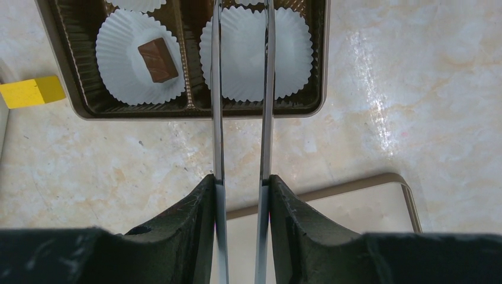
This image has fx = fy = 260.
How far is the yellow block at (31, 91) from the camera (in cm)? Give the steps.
Physical size ≈ 2.5 cm
Edge pixels: (30, 80), (34, 105)
Apparent size = sqrt((34 - 30)^2 + (105 - 80)^2) = 25 px
Depth = focal length * physical size / apparent size = 260 * 2.5 / 25 = 26.0 cm
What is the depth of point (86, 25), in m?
0.210
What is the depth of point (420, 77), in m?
0.200
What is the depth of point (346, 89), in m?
0.215
